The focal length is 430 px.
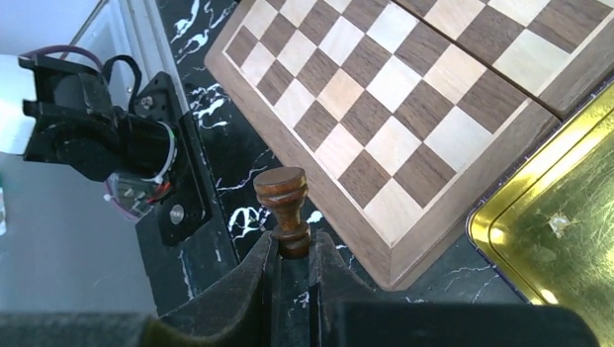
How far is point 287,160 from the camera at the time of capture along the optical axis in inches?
13.30

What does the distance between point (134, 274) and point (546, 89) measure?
1.405 ft

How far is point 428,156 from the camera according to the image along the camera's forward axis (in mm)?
268

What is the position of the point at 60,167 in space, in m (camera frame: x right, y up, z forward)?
(-0.354, 0.008, 0.624)

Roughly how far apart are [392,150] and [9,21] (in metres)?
0.613

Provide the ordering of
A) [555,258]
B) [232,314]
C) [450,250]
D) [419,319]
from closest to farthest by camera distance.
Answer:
[419,319]
[232,314]
[555,258]
[450,250]

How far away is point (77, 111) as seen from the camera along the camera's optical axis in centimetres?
35.2

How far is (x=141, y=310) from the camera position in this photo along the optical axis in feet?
1.483

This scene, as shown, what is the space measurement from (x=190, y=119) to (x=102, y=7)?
303 millimetres

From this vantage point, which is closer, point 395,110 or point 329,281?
point 329,281

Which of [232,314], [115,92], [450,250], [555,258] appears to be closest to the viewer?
[232,314]

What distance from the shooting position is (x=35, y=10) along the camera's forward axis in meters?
0.615

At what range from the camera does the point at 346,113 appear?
0.312 metres

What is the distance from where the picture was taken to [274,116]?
35.4 centimetres

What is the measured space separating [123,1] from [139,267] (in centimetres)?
37.1

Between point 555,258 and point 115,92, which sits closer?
point 555,258

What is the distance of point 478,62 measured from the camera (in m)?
0.260

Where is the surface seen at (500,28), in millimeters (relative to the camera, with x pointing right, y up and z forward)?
(116, 87, 256)

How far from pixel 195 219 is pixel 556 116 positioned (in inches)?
12.60

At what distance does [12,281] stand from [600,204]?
2.504ft

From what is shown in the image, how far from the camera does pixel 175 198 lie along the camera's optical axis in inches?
17.60

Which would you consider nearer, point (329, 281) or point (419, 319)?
point (419, 319)

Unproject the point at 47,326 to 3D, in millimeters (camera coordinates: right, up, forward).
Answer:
(-20, -12, 33)
